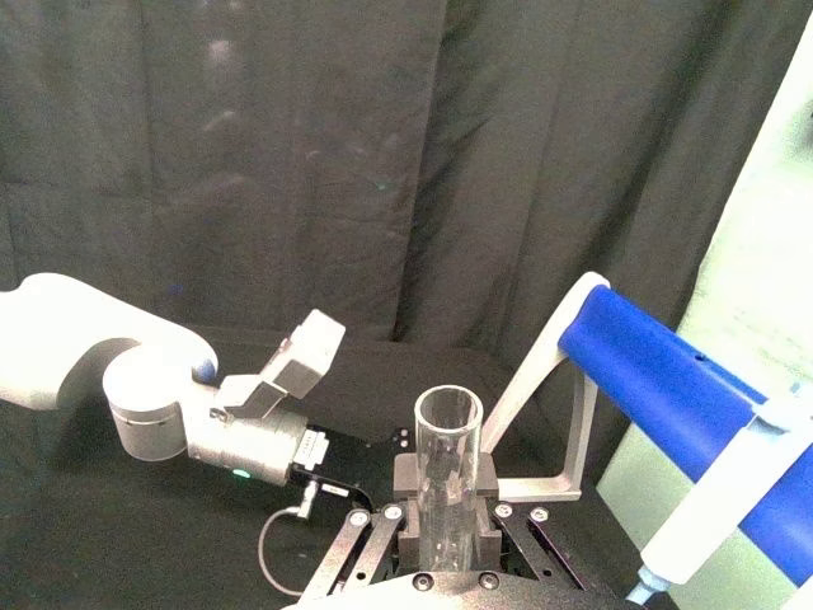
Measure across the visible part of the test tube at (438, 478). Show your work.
True span: about 1.8 cm
Edge pixels: (418, 478), (475, 478)
Span in the image = 475 - 418 = 57 px
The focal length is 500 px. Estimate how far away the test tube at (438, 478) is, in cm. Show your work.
Depth = focal length * true span / span in the image = 500 * 1.8 / 57 = 15.8 cm
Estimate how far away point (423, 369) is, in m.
0.811
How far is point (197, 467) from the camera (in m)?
0.517
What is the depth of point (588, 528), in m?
0.566
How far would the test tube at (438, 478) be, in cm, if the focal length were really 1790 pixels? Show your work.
Depth = focal length * true span / span in the image = 1790 * 1.8 / 57 = 56.5 cm
